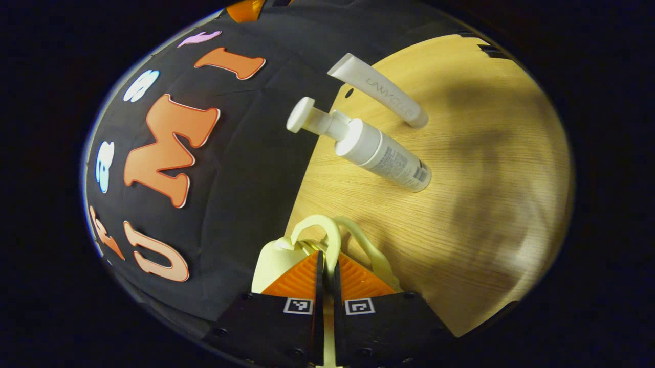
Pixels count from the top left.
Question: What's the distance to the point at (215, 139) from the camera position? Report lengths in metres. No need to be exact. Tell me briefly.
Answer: 0.45 meters, roughly.

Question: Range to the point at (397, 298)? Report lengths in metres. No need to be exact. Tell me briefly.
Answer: Somewhere near 0.06 meters.

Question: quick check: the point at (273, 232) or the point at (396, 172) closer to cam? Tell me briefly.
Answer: The closer one is the point at (396, 172).

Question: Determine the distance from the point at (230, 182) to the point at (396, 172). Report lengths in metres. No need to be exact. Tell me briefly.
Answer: I'd say 0.55 meters.

